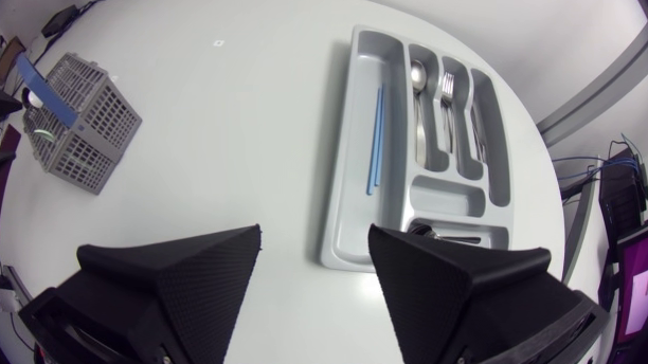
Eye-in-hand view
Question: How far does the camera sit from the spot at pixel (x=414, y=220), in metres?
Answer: 0.268 m or so.

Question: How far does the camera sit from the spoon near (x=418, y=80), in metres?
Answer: 0.357 m or so.

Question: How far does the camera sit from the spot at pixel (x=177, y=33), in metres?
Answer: 0.353 m or so.

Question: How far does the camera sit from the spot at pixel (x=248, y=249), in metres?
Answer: 0.099 m or so.

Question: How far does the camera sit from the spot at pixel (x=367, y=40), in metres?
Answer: 0.344 m or so.

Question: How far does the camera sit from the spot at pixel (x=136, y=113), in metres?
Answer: 0.265 m or so.

